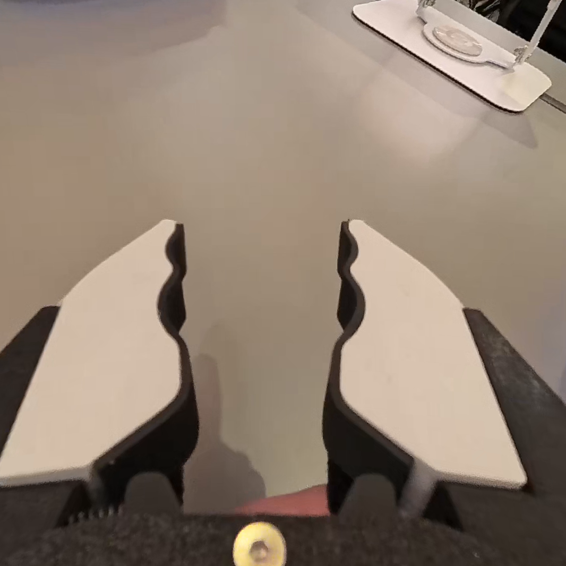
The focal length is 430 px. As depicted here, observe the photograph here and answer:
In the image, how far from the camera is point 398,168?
0.321 m

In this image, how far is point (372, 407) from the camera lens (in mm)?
73

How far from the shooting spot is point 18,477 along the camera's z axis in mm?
61

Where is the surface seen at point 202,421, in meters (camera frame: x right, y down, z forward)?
(-0.033, 0.054, 0.173)

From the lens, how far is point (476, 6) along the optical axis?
196.7cm

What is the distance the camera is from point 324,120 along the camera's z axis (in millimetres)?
330

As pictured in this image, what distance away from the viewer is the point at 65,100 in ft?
0.838

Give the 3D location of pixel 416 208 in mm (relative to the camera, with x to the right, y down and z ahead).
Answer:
(90, -53, 298)

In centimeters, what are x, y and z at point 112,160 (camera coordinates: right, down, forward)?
(-10.0, -7.2, 23.8)

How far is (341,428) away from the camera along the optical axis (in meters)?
0.074

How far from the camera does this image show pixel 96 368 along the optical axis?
0.251 feet

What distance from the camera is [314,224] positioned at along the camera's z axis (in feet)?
0.845
